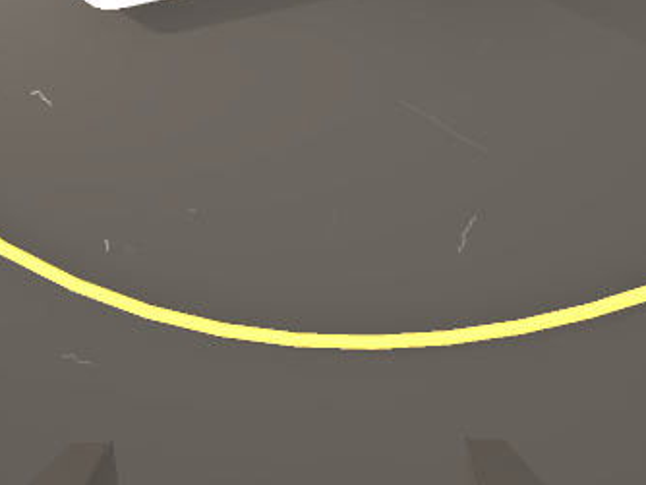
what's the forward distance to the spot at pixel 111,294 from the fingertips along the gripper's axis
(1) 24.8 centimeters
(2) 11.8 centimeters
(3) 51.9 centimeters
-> 2
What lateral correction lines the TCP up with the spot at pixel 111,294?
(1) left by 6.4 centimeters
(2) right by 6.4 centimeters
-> 1
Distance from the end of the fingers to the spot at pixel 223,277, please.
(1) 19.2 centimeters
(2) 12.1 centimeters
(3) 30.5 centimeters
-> 2
